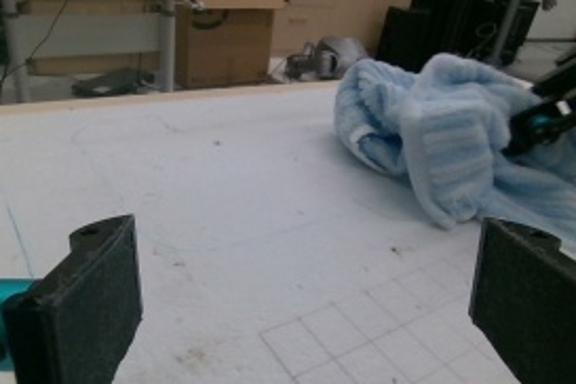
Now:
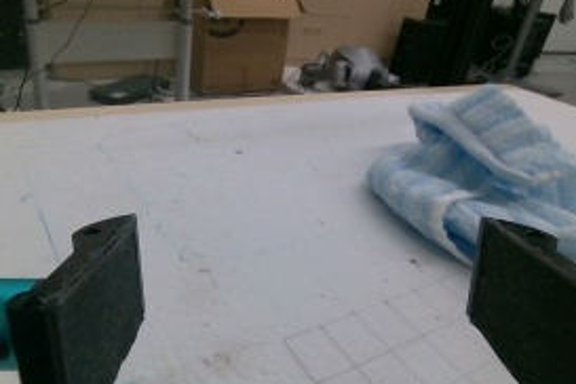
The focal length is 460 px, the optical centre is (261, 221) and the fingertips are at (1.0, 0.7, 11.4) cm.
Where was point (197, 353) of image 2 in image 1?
[169, 349]
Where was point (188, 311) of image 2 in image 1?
[162, 306]
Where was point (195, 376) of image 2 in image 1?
[167, 373]
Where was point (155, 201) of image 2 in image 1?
[129, 195]
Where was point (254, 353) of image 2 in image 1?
[229, 348]
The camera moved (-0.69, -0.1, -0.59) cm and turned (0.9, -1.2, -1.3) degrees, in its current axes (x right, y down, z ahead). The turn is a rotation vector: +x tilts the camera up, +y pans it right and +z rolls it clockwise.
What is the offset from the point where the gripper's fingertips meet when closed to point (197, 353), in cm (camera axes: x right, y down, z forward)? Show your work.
Same point in image 1: (169, 349)
Lens distortion: small
Without the rotation = (169, 349) rotated by (-0.9, 1.2, 1.3) degrees = (176, 354)
Shift in x = 176 − 197 = -21 px
Pixels from centre = 176 − 261 = -85 px
Depth = (focal length × move right − pixels from centre × move ahead) ÷ shift = (460 × (-0.69) − (-85) × (-0.59)) ÷ (-21) = (-317.4 − 50.15) ÷ (-21) = -367.55 ÷ (-21) = 17.5 cm
Right of the camera = (x − centre x) × depth ÷ focal length = (197 − 261) × 17.5 ÷ 460 = -2.4 cm
Down from the camera = (y − centre y) × depth ÷ focal length = (353 − 221) × 17.5 ÷ 460 = 5.0 cm
Offset = (right, down, depth) − fingertips = (-2.4, 5.0, 17.5) − (1.0, 0.7, 11.4) = (-3.4, 4.3, 6.1) cm
Between the fingers? no
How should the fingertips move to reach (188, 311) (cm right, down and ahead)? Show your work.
Same point in image 1: (162, 306)
Lens distortion: small
Without the rotation = (162, 306) rotated by (-0.9, 1.2, 1.3) degrees = (170, 311)
Shift in x = 170 − 188 = -18 px
Pixels from centre = 170 − 261 = -91 px
Depth = (focal length × move right − pixels from centre × move ahead) ÷ shift = (460 × (-0.69) − (-91) × (-0.59)) ÷ (-18) = (-317.4 − 53.69) ÷ (-18) = -371.09 ÷ (-18) = 20.6 cm
Right of the camera = (x − centre x) × depth ÷ focal length = (188 − 261) × 20.6 ÷ 460 = -3.3 cm
Down from the camera = (y − centre y) × depth ÷ focal length = (311 − 221) × 20.6 ÷ 460 = 4.0 cm
Offset = (right, down, depth) − fingertips = (-3.3, 4.0, 20.6) − (1.0, 0.7, 11.4) = (-4.3, 3.3, 9.2) cm
Between the fingers? no
